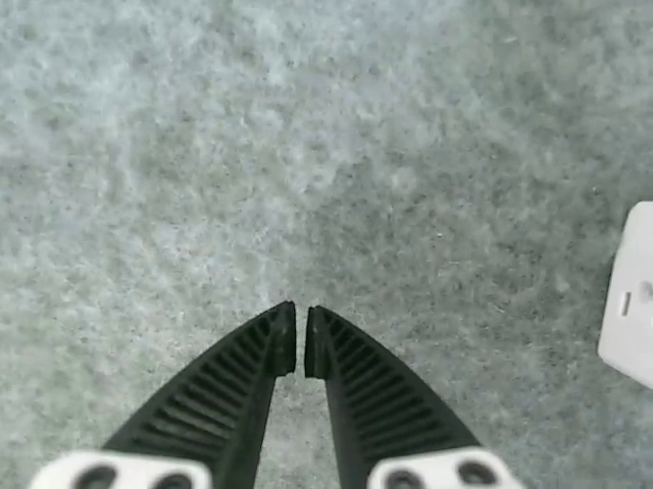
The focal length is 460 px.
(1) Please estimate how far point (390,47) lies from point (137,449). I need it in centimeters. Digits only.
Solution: 11.7
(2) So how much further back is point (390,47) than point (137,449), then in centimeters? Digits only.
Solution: 5.5
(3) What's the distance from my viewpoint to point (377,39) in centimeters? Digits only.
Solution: 13.2
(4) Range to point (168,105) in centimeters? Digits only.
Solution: 13.4
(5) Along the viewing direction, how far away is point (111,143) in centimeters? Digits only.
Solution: 13.6
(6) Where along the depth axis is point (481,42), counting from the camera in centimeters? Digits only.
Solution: 13.2
